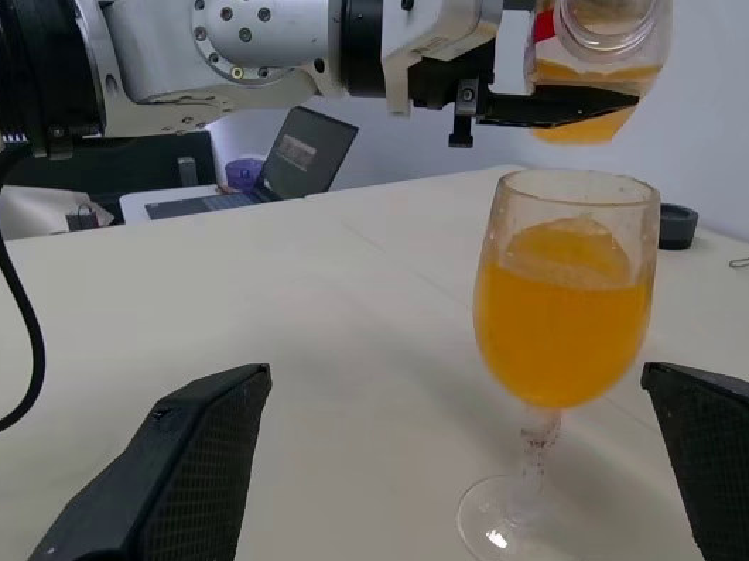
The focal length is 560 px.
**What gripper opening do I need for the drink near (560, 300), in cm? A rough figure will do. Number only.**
7

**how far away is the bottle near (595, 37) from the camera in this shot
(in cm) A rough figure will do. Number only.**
22

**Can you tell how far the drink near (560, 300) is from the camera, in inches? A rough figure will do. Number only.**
8

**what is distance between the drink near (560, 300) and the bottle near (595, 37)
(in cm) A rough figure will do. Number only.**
11

